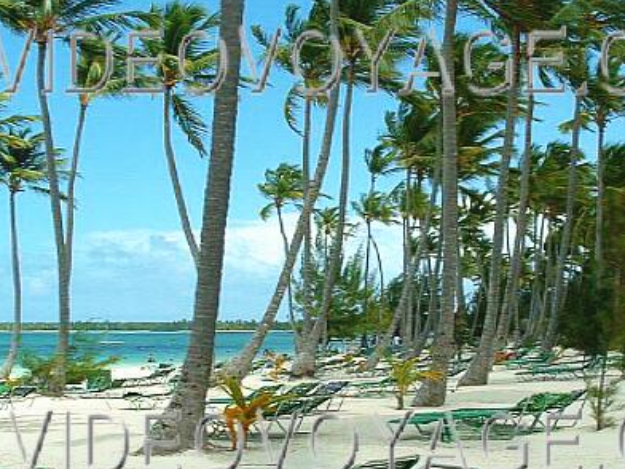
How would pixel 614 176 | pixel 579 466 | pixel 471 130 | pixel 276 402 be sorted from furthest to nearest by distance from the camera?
pixel 614 176, pixel 471 130, pixel 276 402, pixel 579 466

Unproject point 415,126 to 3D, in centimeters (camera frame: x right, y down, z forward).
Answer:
(341, -356, 3376)

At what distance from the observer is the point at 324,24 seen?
28.0 m

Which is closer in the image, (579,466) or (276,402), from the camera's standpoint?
(579,466)

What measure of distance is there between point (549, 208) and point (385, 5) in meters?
25.8

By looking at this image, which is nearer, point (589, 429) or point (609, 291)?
point (589, 429)

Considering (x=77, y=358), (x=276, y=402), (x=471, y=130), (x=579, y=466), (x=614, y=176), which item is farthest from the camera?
(x=614, y=176)

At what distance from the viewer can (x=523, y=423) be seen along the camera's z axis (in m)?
13.7

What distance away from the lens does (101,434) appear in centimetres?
1369

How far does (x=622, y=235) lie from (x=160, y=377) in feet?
93.1

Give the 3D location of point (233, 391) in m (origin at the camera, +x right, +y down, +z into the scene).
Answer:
(-0.88, 1.76, 11.42)

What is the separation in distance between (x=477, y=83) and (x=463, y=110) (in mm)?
1235

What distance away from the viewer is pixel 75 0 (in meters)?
24.9

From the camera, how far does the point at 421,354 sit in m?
40.4

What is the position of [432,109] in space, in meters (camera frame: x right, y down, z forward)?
(3.87, -4.02, 32.74)

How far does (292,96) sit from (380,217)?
2763cm

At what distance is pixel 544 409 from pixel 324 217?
156ft

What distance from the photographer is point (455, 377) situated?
87.4 feet

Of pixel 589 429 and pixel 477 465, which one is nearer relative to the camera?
pixel 477 465

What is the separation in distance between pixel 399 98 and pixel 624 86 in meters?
8.64

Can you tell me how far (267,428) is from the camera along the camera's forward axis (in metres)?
13.2

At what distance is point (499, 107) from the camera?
30.4 metres

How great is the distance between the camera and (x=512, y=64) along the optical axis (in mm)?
21278
